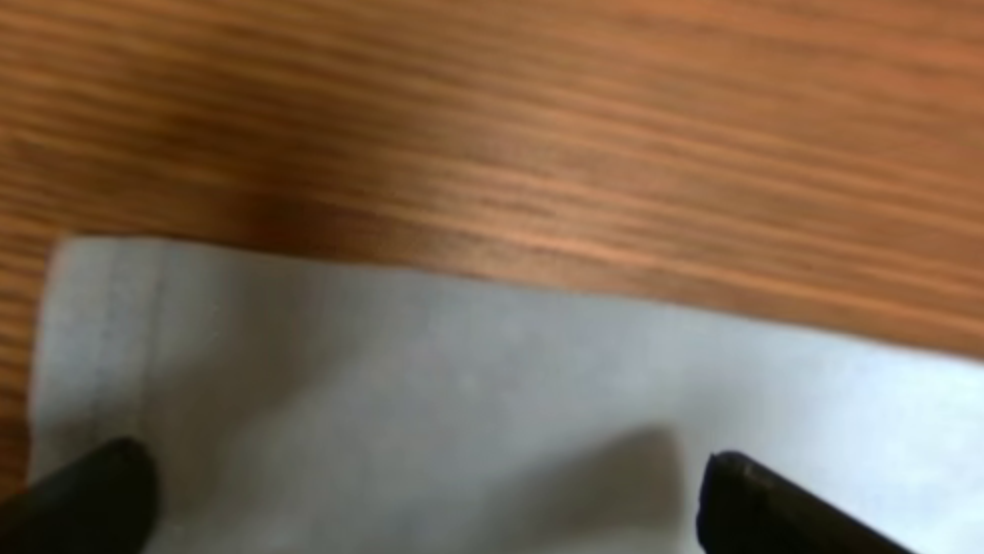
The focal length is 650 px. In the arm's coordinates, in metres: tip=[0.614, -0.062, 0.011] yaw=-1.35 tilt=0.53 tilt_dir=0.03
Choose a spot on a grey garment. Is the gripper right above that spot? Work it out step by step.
Grey garment: pixel (431, 437)
Going straight down, the gripper lands at: (417, 461)
Error right in the picture ≈ 0.002 m
Error up in the picture ≈ 0.004 m
Picture right, in the arm's axes = (cos(yaw), sin(yaw)) = (cos(-1.35), sin(-1.35)) = (0.219, -0.976)
Picture up, in the arm's axes = (-sin(yaw), cos(yaw)) = (0.976, 0.219)
Move = error right × picture right + error up × picture up = 0.002 × (0.219, -0.976) + 0.004 × (0.976, 0.219) = (0.004, -0.001) m
Target = tip + move = (0.614, -0.062) + (0.004, -0.001) = (0.618, -0.063) m
Length of the move = √(0.004² + (-0.001)²) = 0.004 m
Lined up (within 0.02 m)? 0.004 < 0.02, so yes
